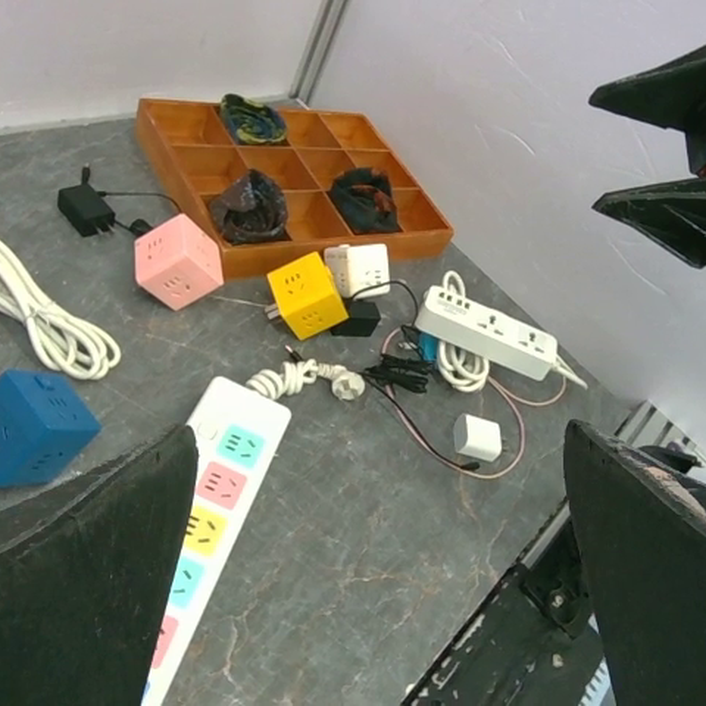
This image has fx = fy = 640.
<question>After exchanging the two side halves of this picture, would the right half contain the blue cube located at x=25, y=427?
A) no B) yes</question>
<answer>B</answer>
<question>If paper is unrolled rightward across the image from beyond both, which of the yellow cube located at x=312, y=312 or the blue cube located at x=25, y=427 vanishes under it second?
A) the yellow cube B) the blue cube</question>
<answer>A</answer>
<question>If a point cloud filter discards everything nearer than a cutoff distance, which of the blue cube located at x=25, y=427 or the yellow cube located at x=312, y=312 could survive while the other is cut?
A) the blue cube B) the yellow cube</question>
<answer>B</answer>
